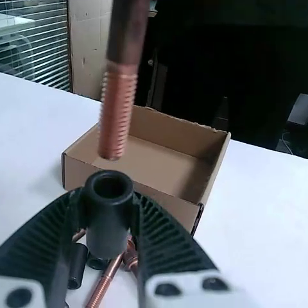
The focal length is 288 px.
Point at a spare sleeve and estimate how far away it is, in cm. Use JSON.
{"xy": [75, 272], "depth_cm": 23.5}
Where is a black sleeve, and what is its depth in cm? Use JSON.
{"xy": [108, 227], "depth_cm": 12.3}
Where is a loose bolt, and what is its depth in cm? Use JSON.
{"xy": [101, 290], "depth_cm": 23.3}
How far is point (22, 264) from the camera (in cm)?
8.6
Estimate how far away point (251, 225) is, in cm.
31.2
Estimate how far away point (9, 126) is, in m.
0.434
